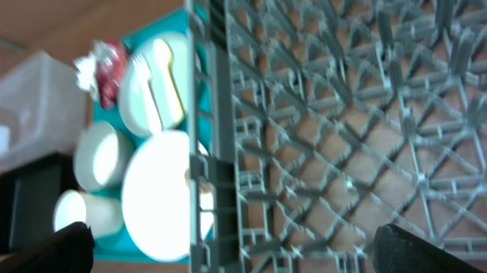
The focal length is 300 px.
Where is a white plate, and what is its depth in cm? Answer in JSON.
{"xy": [156, 192], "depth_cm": 48.1}
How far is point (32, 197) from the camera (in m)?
0.68
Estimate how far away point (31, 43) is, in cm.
87.5
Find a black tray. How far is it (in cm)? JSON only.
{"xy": [32, 185], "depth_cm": 68.8}
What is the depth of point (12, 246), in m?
0.68
